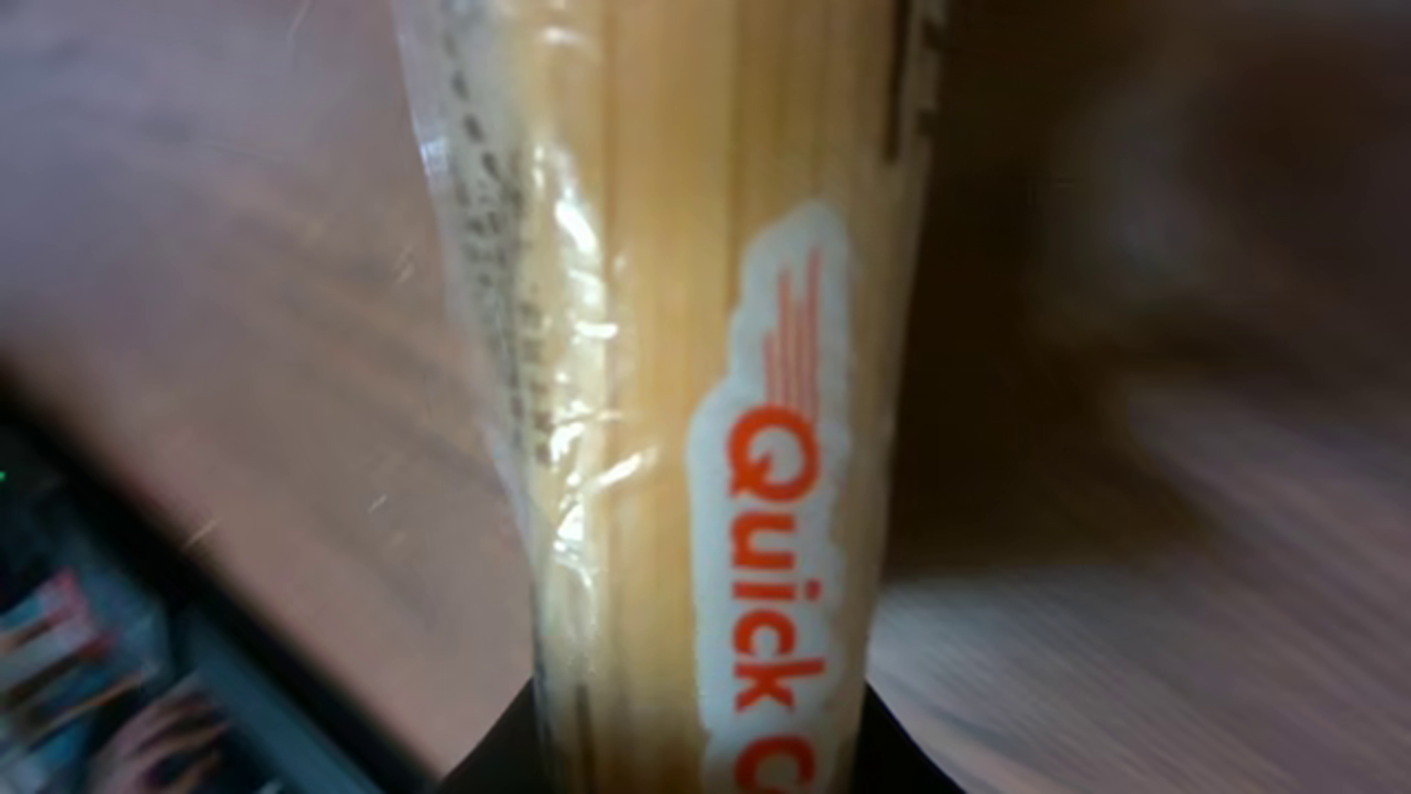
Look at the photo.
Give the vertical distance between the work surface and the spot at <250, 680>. 1.5 cm
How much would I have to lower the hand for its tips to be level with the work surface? 5.2 cm
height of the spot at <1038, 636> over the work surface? 0.0 cm
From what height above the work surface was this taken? 11.3 cm
